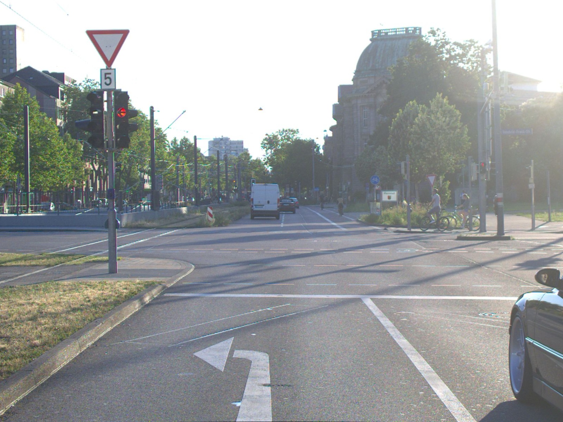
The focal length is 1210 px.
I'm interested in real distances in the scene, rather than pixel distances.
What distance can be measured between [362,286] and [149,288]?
4.03 metres

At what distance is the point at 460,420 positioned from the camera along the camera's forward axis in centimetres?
809

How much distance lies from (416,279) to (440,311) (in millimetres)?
5858

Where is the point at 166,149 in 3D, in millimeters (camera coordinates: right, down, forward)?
(-7210, -3817, 75379)

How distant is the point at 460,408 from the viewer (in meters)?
8.55

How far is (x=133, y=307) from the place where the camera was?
1478 cm

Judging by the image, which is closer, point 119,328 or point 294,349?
point 294,349

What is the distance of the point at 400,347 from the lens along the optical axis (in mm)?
12015

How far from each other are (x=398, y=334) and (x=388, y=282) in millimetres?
7980

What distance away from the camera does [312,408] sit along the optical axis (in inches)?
335

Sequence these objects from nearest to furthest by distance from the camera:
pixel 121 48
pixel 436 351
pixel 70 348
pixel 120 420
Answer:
pixel 120 420
pixel 70 348
pixel 436 351
pixel 121 48

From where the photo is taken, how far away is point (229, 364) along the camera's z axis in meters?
10.7

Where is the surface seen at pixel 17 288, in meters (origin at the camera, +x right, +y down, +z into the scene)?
(-4.31, 1.26, 19.63)

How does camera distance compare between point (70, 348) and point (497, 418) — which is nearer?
point (497, 418)

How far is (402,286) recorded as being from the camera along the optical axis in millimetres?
20241

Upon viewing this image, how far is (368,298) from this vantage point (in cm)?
1778

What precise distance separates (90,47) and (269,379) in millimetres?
14336

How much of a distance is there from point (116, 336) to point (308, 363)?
273cm

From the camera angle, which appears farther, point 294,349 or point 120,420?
point 294,349

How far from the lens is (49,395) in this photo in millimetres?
9002

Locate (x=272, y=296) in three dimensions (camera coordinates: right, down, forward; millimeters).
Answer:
(-137, 1277, 18008)

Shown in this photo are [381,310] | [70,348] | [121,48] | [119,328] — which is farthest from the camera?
[121,48]

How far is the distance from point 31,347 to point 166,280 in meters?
10.0
